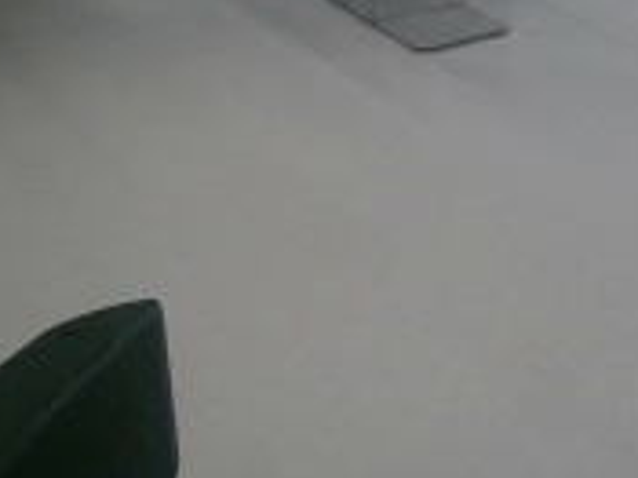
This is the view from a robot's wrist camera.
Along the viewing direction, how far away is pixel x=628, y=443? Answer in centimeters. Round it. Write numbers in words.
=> Nineteen centimetres
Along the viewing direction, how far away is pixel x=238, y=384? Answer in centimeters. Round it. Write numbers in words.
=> Twenty-one centimetres
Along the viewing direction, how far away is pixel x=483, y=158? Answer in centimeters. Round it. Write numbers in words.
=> Thirty centimetres
